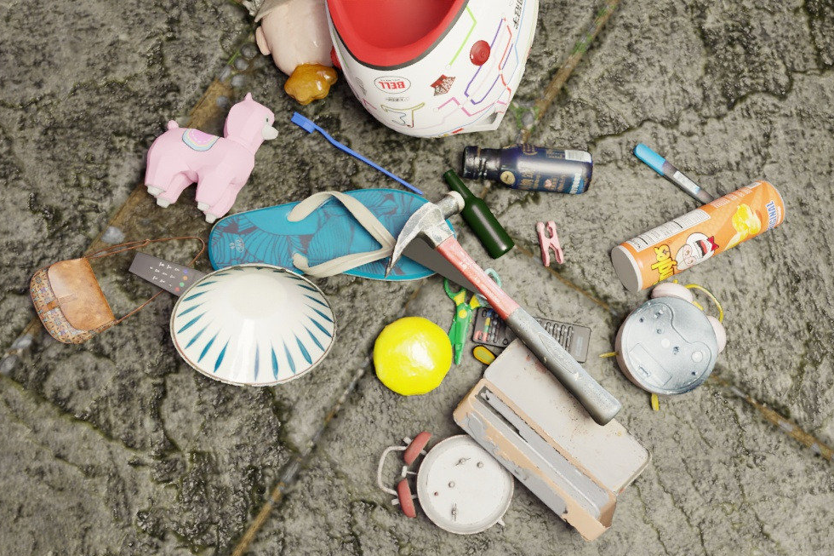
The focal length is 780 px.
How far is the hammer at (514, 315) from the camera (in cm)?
89.3
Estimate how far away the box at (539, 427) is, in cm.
89.2
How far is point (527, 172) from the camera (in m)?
0.934
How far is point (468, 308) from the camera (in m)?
0.936
